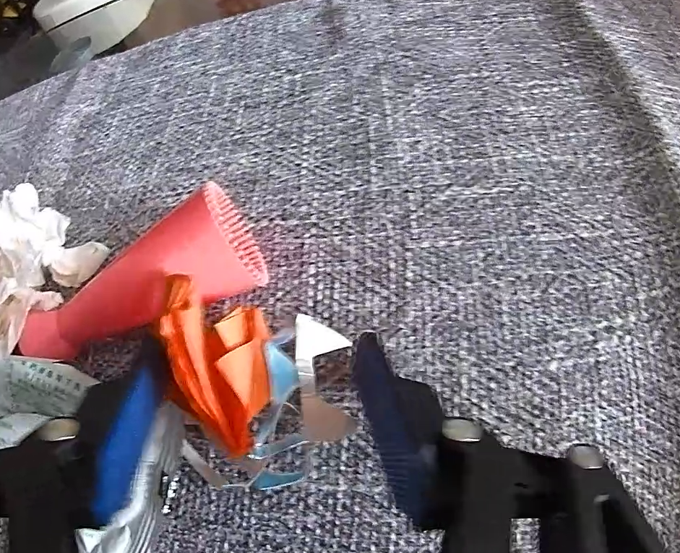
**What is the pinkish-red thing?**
A flattened tube with a ridged end

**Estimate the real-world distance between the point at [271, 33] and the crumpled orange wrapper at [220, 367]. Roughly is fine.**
19 cm

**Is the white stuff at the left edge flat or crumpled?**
It is crumpled.

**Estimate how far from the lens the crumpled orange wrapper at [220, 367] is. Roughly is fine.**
10 cm

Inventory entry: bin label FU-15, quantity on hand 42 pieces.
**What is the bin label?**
The bin label is FU-15.

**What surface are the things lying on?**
They are lying on a grey woven fabric surface.

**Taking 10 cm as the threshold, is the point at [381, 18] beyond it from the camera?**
Yes

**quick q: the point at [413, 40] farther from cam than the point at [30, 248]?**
Yes

